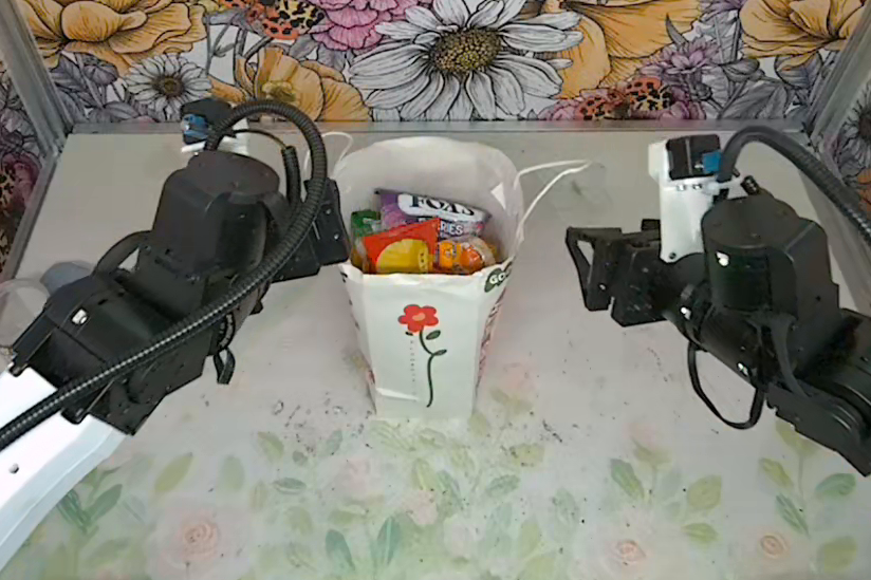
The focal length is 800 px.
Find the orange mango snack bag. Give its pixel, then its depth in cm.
(452, 256), 82.6 cm
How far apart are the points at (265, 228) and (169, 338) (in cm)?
9.8
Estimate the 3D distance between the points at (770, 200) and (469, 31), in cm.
68.7
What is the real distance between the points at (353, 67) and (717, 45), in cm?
53.2
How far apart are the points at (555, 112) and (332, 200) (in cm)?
73.2
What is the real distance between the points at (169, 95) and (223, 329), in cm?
79.5
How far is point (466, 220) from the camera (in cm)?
88.1
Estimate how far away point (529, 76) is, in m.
1.20
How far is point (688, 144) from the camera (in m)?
0.58
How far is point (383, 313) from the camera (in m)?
0.78
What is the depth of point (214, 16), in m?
1.11
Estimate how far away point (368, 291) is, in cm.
75.3
